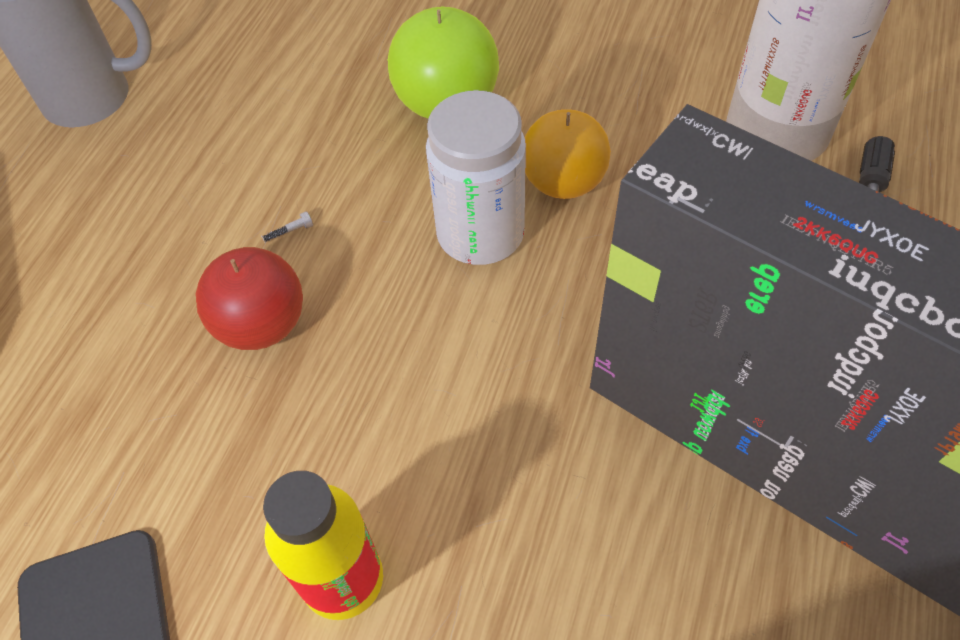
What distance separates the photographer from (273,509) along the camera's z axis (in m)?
0.381

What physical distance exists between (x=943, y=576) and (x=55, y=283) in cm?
56.7

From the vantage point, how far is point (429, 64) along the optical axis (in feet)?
1.984

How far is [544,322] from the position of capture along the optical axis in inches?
22.22

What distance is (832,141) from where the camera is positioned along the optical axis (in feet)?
2.096

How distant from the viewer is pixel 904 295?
338 mm

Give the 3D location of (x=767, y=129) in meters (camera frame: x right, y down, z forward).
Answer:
(0.200, -0.132, 0.606)

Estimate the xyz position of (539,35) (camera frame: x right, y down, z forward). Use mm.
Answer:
(49, -232, 712)

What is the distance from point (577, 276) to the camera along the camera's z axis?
58.3 centimetres

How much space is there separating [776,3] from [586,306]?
220 mm

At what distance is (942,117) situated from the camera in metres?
0.648

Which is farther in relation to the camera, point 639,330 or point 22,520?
point 22,520

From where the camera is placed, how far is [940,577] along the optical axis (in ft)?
1.450

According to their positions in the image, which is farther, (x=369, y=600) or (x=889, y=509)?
(x=369, y=600)

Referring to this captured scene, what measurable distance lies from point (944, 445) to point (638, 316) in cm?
14.9

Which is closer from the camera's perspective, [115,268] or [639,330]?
[639,330]

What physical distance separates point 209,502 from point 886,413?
363mm
